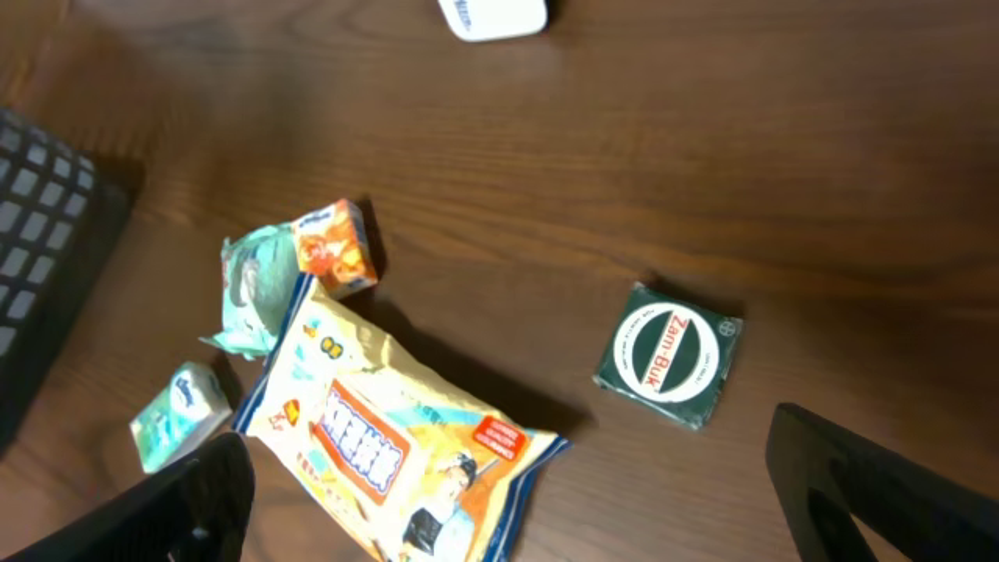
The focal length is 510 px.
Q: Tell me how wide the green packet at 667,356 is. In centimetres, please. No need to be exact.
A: It measures about 6 cm.
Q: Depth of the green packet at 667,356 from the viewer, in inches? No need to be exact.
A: I'd say 11 in.
